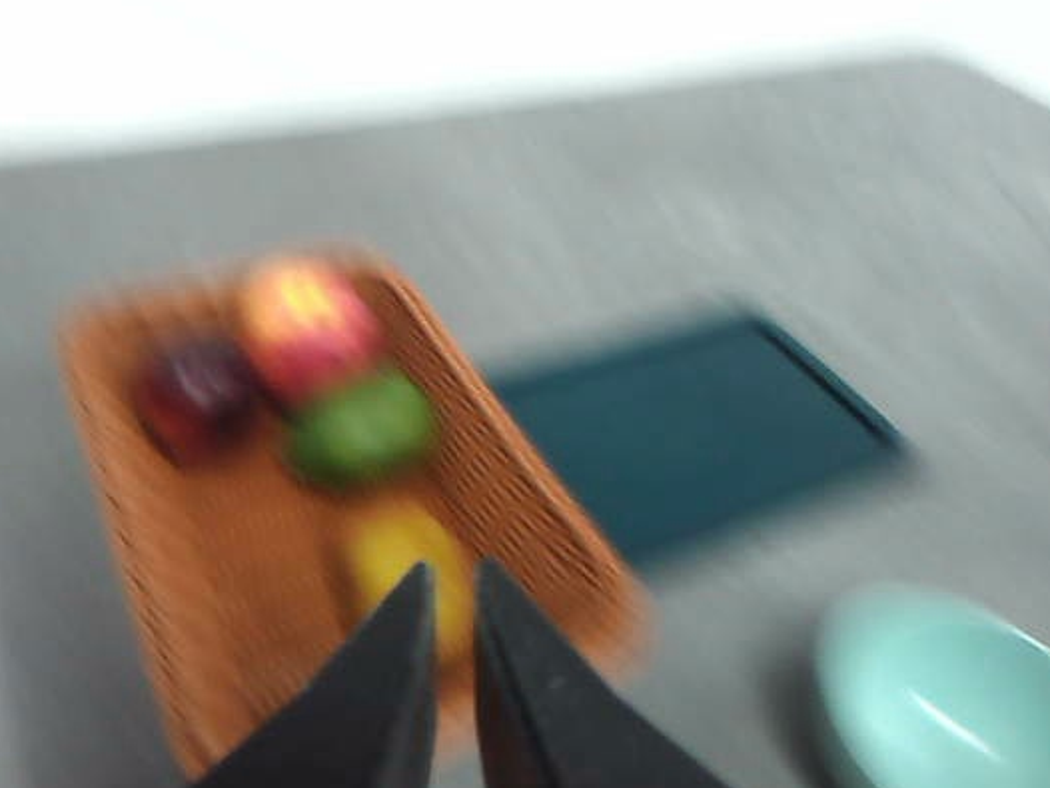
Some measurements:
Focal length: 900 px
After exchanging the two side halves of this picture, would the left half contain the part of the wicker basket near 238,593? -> no
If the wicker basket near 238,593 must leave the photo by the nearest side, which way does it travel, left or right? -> left
